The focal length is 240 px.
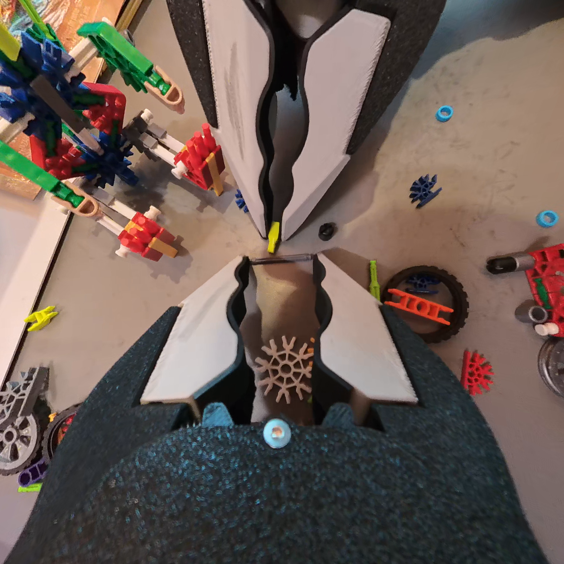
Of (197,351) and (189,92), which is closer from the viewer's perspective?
(197,351)

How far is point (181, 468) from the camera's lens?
46 mm

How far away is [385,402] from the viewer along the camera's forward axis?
6.1 cm

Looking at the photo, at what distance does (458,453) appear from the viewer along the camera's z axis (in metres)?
0.052

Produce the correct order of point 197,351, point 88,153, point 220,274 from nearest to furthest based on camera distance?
point 197,351 → point 220,274 → point 88,153

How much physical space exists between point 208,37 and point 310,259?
0.361 ft

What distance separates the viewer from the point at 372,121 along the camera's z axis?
0.094 m

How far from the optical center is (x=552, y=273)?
0.129 metres

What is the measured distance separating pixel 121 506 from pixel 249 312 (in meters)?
0.113

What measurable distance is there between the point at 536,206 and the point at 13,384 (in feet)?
1.144

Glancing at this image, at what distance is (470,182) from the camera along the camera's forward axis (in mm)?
150

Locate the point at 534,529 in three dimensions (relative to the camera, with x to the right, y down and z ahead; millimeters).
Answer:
(131, 128, 122)

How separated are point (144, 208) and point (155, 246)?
0.195ft

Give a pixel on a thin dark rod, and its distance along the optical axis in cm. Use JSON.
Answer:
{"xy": [282, 259], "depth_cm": 15.4}

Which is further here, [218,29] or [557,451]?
[557,451]

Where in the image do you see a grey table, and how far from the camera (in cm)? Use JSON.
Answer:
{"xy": [457, 152], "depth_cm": 15.4}

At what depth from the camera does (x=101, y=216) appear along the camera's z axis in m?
0.138

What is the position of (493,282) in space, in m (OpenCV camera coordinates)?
(0.126, 0.000, 0.141)

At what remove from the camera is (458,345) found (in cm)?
13.8
